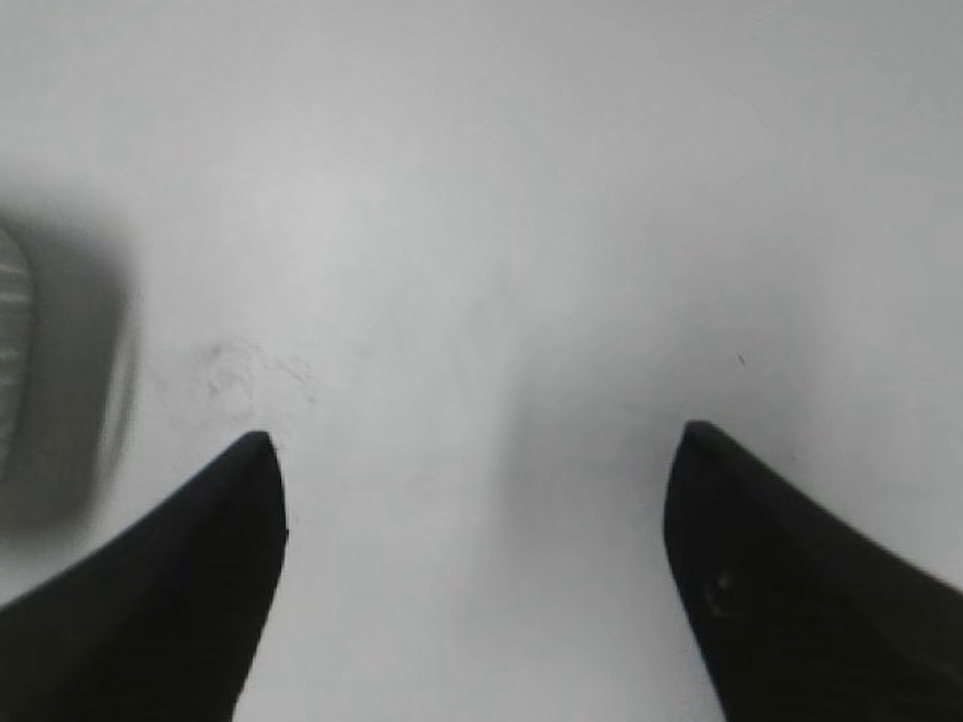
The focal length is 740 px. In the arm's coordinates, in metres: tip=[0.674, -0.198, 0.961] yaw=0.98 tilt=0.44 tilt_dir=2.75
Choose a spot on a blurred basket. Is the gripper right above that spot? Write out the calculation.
Blurred basket: at (14, 348)
Going straight down, the gripper lands at: (508, 401)
Error right in the image: about -0.188 m
Error up in the image: about 0.021 m
Image right, in the arm's axes = (cos(yaw), sin(yaw)) = (cos(0.98), sin(0.98)) = (0.557, 0.830)
Image up, in the arm's axes = (-sin(yaw), cos(yaw)) = (-0.830, 0.557)
Move = error right * image right + error up * image up = -0.188 * (0.557, 0.830) + 0.021 * (-0.830, 0.557) = (-0.122, -0.144) m
New position = tip + move = (0.674, -0.198) + (-0.122, -0.144) = (0.552, -0.342) m
Length of the move = sqrt((-0.122)^2 + (-0.144)^2) = 0.189 m
Lined up (within 0.02 m)? 0.189 >= 0.02, so no
